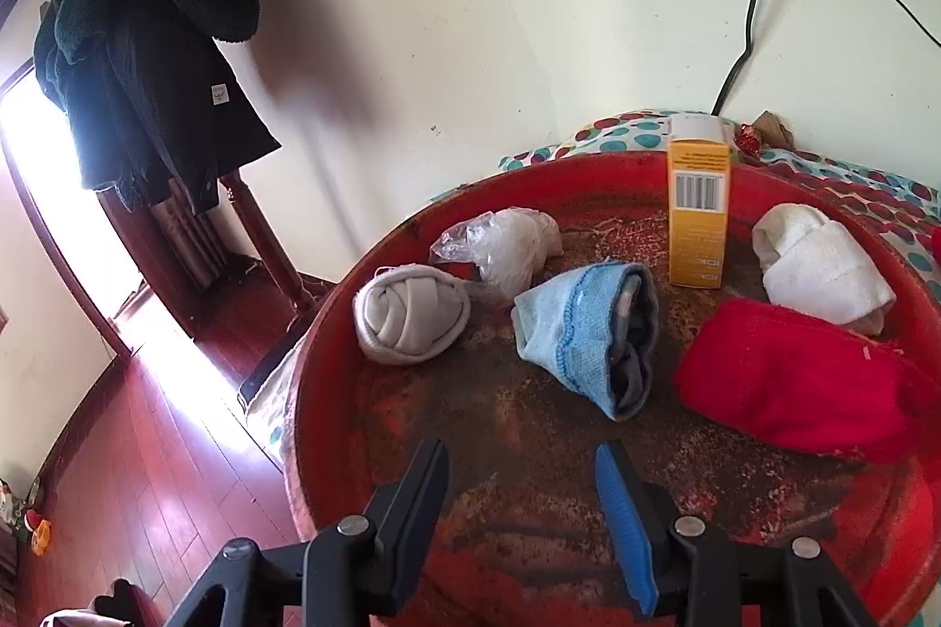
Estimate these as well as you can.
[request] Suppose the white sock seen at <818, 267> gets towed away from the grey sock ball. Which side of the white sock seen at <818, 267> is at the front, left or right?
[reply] right
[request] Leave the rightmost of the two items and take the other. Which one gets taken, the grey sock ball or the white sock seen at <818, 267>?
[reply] the grey sock ball
